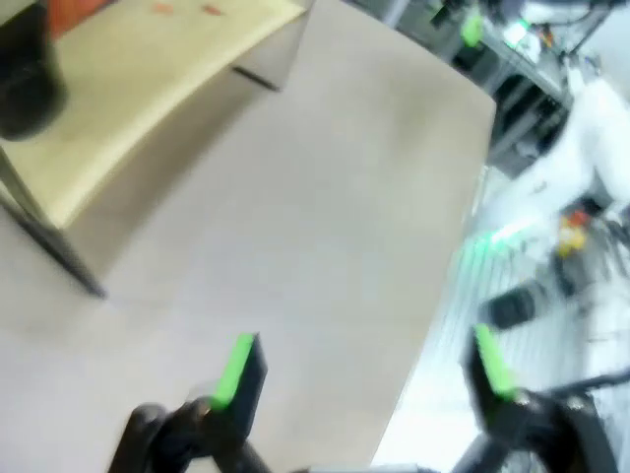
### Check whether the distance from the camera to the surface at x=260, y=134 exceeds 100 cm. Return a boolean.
false

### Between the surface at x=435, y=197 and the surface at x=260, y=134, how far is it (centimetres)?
33.2 cm

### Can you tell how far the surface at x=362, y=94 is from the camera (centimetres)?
68.4 cm

